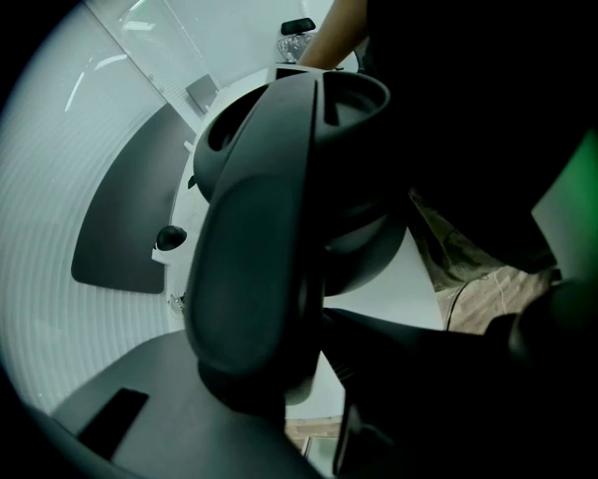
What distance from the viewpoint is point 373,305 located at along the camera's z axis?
197mm

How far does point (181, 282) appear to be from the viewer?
0.297m

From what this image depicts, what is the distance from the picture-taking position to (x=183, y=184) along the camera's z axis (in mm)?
435

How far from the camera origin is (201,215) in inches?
13.66

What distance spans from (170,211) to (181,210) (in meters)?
0.054

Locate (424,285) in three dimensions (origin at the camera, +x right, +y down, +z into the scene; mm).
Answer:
(211, 77, 184)

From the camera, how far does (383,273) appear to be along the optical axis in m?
0.208

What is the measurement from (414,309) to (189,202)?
0.628 m

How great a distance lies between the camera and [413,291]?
18.7 centimetres

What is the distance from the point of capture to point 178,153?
1.477 ft

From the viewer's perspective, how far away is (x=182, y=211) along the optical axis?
1.244 feet

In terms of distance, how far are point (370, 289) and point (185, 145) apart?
866 millimetres

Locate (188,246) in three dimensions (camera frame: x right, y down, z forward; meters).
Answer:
(-0.218, 0.013, 0.238)

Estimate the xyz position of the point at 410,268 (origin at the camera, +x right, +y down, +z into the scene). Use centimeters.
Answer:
(18.8, 4.8, 19.9)

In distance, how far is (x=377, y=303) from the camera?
19.7 cm
